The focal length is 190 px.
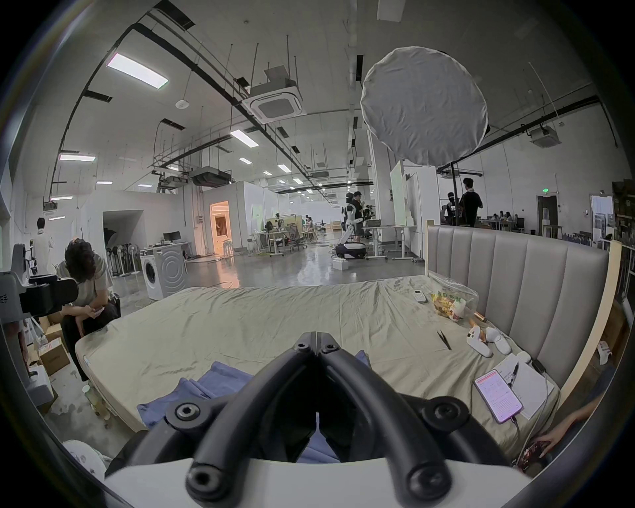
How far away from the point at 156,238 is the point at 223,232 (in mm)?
2894

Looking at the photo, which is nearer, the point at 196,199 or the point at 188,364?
the point at 188,364

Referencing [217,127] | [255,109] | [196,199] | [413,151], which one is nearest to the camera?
[413,151]

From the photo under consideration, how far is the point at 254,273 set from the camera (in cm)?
397.4

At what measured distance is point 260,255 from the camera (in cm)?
617.9

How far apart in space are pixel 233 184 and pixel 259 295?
24.328 ft

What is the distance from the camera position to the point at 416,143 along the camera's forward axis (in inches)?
40.08

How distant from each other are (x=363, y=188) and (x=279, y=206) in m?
3.64

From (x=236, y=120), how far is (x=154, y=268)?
18.315 ft

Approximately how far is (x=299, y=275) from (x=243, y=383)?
300.7 cm

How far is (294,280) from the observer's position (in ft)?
10.36

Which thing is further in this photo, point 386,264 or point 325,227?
point 325,227

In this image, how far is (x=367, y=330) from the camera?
26.35 inches

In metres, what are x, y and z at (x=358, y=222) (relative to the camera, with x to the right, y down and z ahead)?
(0.929, -0.727, 4.195)

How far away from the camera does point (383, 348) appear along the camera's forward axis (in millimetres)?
547

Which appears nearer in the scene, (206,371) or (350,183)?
(206,371)

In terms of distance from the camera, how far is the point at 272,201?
799.1cm

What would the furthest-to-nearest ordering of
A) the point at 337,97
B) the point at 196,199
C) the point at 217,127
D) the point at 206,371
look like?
1. the point at 196,199
2. the point at 217,127
3. the point at 337,97
4. the point at 206,371

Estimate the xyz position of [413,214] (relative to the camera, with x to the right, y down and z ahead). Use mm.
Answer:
(2095, -863, 3727)

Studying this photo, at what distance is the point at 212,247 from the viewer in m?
7.24

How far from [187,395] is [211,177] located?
7757 millimetres

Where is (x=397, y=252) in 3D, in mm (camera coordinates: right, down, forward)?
(2006, -33, 4465)

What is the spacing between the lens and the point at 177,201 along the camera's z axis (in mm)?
6434
